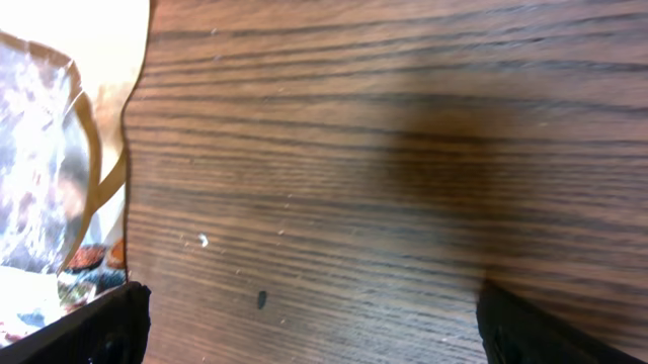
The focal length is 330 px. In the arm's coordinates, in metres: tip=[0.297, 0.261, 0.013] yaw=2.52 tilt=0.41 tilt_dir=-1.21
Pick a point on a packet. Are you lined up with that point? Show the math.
Packet: pixel (73, 40)
Going straight down, the gripper lands at: (341, 267)
Offset right in the picture ≈ -0.099 m
Offset up in the picture ≈ 0.079 m
Picture right, in the arm's axes = (cos(yaw), sin(yaw)) = (cos(2.52), sin(2.52)) = (-0.813, 0.582)
Picture up, in the arm's axes = (-sin(yaw), cos(yaw)) = (-0.582, -0.813)
Move = offset right · picture right + offset up · picture up = -0.099 · (-0.813, 0.582) + 0.079 · (-0.582, -0.813) = (0.035, -0.122) m
Goal = tip + move = (0.297, 0.261) + (0.035, -0.122) = (0.332, 0.139) m
Length of the move = √(0.035² + (-0.122)²) = 0.127 m
Lined up (within 0.02 m)? 0.127 ≥ 0.02, so no
